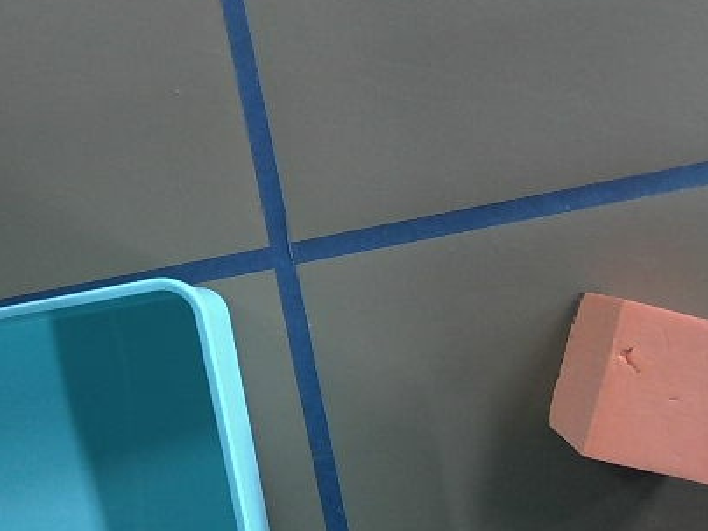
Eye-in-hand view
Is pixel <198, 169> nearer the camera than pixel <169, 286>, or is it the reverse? Pixel <169, 286>
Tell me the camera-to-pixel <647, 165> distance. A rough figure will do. 365 millimeters
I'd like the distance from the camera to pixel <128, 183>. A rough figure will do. 362 millimeters
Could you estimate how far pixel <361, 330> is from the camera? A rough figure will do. 366 millimeters
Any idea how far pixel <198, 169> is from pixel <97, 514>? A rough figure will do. 165 millimeters
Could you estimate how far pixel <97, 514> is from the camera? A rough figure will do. 365 millimeters
